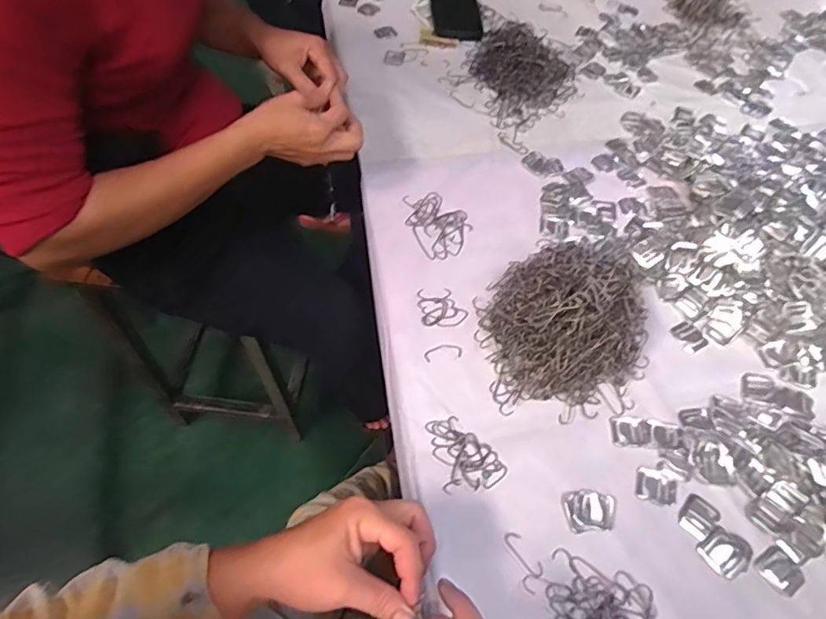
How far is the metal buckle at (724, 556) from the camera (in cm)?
47.5
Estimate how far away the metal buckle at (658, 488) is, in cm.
50.1
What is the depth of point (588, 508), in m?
0.483
